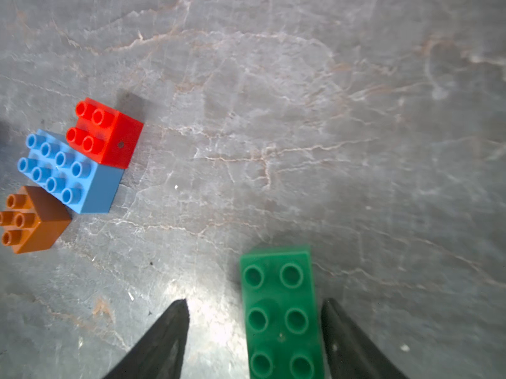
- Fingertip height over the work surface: 0.017 m
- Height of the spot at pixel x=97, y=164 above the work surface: 0.018 m
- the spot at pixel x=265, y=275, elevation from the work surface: 0.028 m
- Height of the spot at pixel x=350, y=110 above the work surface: 0.000 m
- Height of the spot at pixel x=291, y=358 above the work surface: 0.028 m
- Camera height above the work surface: 0.113 m
